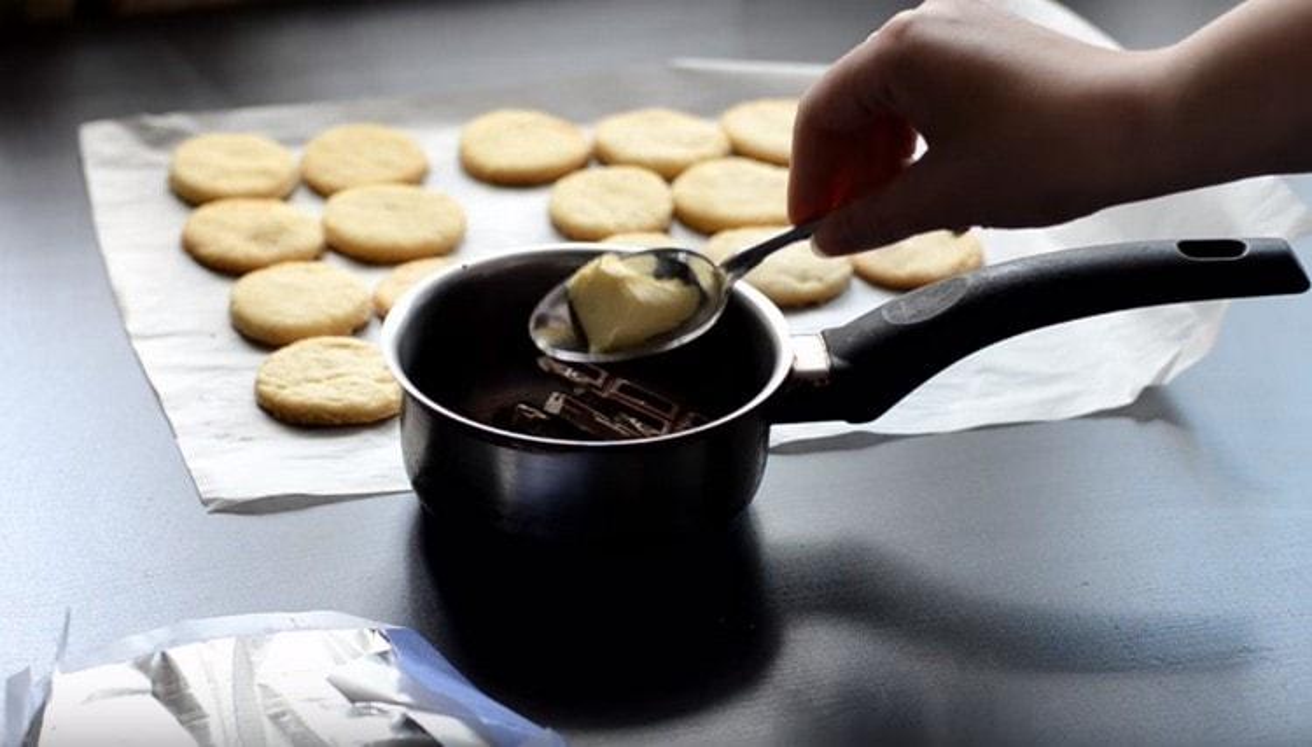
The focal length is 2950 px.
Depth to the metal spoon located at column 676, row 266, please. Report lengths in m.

Estimated at 0.953 m.

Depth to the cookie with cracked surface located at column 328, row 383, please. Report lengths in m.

Estimated at 0.993 m.

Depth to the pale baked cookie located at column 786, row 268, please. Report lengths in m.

Estimated at 1.082 m.

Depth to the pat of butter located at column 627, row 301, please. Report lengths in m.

Estimated at 0.926 m.

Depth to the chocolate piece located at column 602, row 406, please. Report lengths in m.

Estimated at 0.934 m.

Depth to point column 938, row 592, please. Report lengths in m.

Estimated at 0.891 m.

